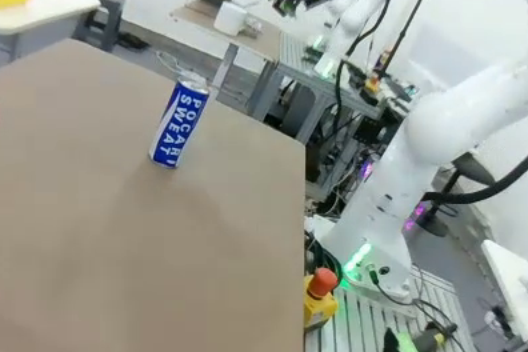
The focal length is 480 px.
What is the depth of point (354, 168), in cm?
279.4
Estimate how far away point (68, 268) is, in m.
0.484
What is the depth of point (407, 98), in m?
2.679
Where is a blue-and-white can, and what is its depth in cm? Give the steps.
Pixel: (191, 94)
Edge pixels: (159, 164), (198, 77)
Size in pixels = sqrt((198 - 159)**2 + (164 - 77)**2) = 95 px
Real size ~ 14.6 cm
Depth = focal length * real size / size in pixels = 480 * 14.6 / 95 = 73.8 cm
